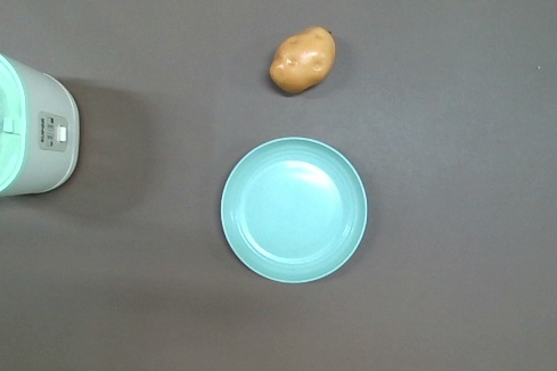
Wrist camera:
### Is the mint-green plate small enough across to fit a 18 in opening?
Yes

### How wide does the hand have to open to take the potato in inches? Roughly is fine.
4 in

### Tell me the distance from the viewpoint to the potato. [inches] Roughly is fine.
21 in

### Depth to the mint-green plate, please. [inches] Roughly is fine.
24 in

